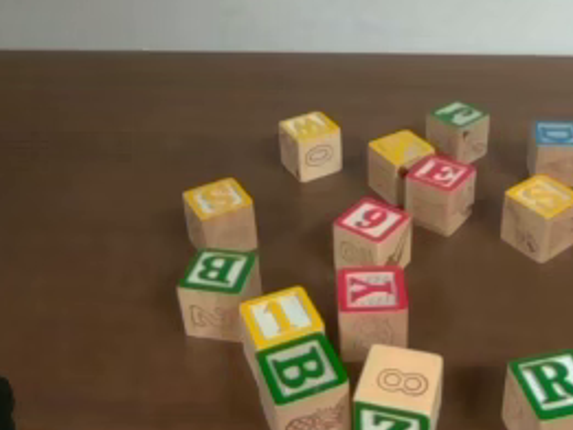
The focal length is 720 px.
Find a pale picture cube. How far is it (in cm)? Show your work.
Pixel: (308, 134)
Edge pixels: (305, 116), (316, 178)
Size in pixels = sqrt((316 - 305)^2 + (178 - 116)^2) = 63 px
Physical size: about 4.1 cm
Distance = focal length * physical size / size in pixels = 720 * 4.1 / 63 = 46.9 cm
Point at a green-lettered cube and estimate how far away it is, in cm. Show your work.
Pixel: (220, 279)
Edge pixels: (212, 336), (223, 251)
Size in pixels = sqrt((223 - 212)^2 + (336 - 251)^2) = 86 px
Physical size: about 4.0 cm
Distance = focal length * physical size / size in pixels = 720 * 4.0 / 86 = 33.5 cm
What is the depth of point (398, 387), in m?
0.272
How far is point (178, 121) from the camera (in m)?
0.530
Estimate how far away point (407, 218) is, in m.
0.365
